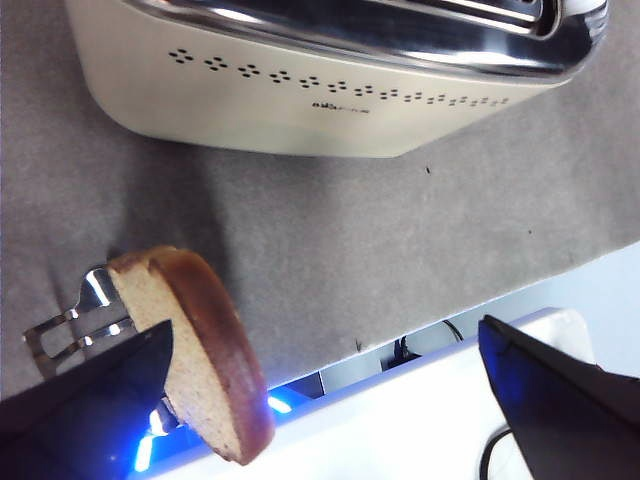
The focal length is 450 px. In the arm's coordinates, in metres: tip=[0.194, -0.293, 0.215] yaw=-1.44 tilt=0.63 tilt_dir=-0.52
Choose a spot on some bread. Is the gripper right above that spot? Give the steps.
Bread: pixel (216, 389)
Going straight down, the gripper lands at: (210, 313)
Error right in the picture ≈ -0.036 m
Error up in the picture ≈ -0.009 m
Picture right, in the arm's axes = (cos(yaw), sin(yaw)) = (cos(-1.44), sin(-1.44)) = (0.130, -0.991)
Picture up, in the arm's axes = (-sin(yaw), cos(yaw)) = (0.991, 0.130)
Move = error right × picture right + error up × picture up = -0.036 × (0.130, -0.991) + (-0.009) × (0.991, 0.130) = (-0.014, 0.035) m
Goal = tip + move = (0.194, -0.293) + (-0.014, 0.035) = (0.180, -0.258) m
Distance to move = √((-0.014)² + 0.035²) = 0.038 m
Lined up (within 0.02 m)? 0.038 ≥ 0.02, so no
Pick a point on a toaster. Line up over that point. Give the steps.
Toaster: pixel (296, 77)
Going straight down, the gripper lands at: (210, 313)
Error right in the picture ≈ 0.009 m
Error up in the picture ≈ 0.104 m
Picture right, in the arm's axes = (cos(yaw), sin(yaw)) = (cos(-1.44), sin(-1.44)) = (0.130, -0.991)
Picture up, in the arm's axes = (-sin(yaw), cos(yaw)) = (0.991, 0.130)
Move = error right × picture right + error up × picture up = 0.009 × (0.130, -0.991) + 0.104 × (0.991, 0.130) = (0.104, 0.005) m
Goal = tip + move = (0.194, -0.293) + (0.104, 0.005) = (0.298, -0.288) m
Distance to move = √(0.104² + 0.005²) = 0.104 m
Lined up to begin with (within 0.02 m)? 0.104 ≥ 0.02, so no
